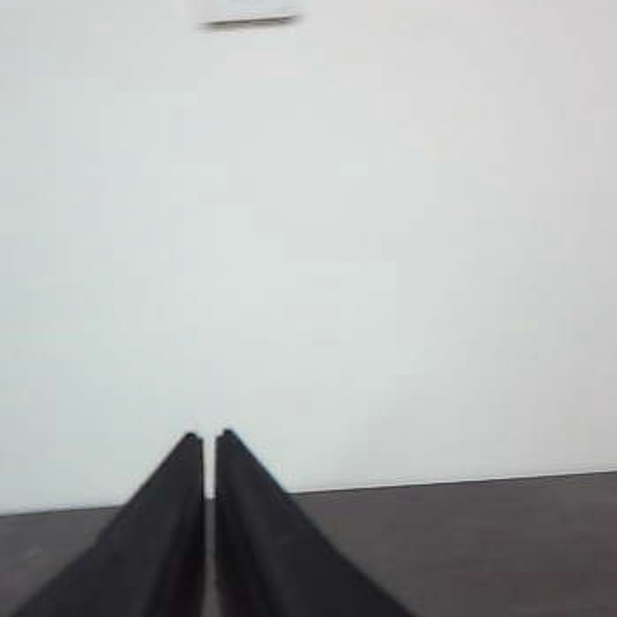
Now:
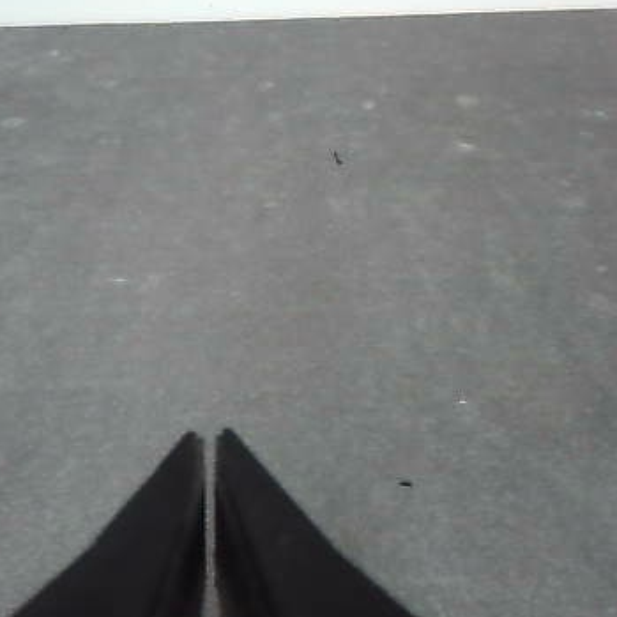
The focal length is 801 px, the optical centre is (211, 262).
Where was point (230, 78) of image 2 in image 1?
hidden
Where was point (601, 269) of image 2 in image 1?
out of view
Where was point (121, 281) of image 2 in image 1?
out of view
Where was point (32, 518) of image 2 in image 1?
out of view
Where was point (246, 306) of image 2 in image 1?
out of view
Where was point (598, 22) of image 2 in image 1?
[482, 498]
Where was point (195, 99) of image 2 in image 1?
out of view
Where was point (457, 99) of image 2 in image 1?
hidden
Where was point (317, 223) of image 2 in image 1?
out of view
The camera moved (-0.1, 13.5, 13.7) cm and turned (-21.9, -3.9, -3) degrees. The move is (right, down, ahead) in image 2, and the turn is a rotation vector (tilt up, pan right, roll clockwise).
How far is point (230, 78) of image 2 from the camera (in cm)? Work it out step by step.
In image 1: hidden, so can't triangulate
Depth ≈ 58.5 cm
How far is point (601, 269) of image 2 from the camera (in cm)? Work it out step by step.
In image 1: out of view, so can't triangulate
Depth ≈ 36.3 cm
